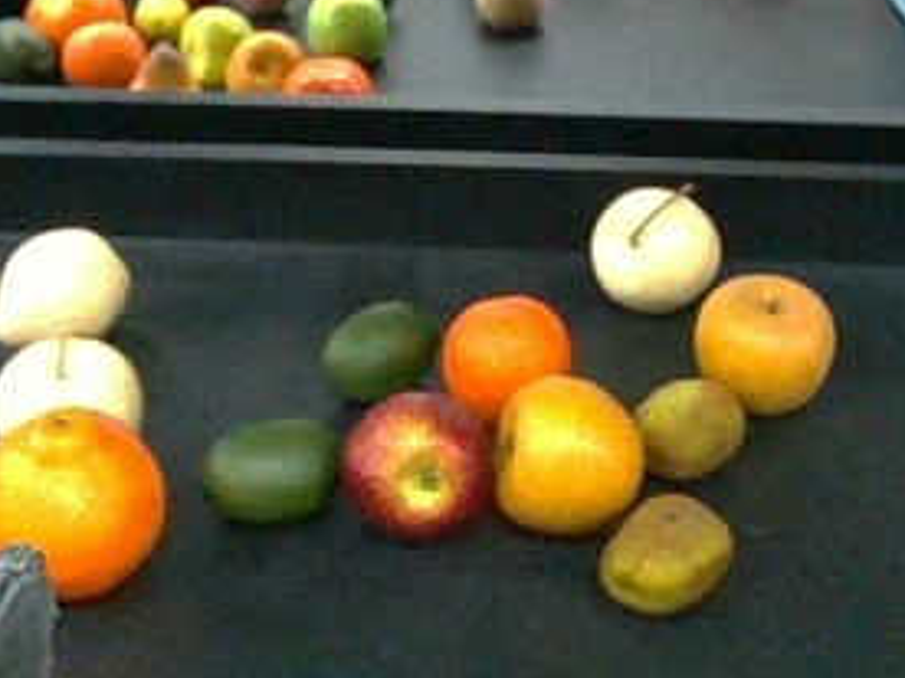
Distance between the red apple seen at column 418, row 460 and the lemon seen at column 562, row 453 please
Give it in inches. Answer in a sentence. The vector from the red apple seen at column 418, row 460 to the lemon seen at column 562, row 453 has a length of 3.0 in.
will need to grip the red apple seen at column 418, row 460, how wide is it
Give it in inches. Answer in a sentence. From the image, the width of the red apple seen at column 418, row 460 is estimated at 3.1 in.
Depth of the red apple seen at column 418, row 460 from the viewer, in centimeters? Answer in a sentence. Looking through the camera, the red apple seen at column 418, row 460 is about 69.0 cm away.
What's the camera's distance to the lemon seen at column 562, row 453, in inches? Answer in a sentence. The lemon seen at column 562, row 453 lies at roughly 27.3 in from the camera.
